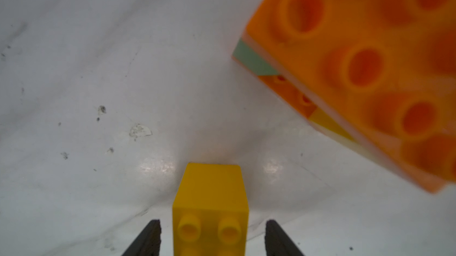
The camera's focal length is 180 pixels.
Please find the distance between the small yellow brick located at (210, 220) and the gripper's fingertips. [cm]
approx. 2.8 cm
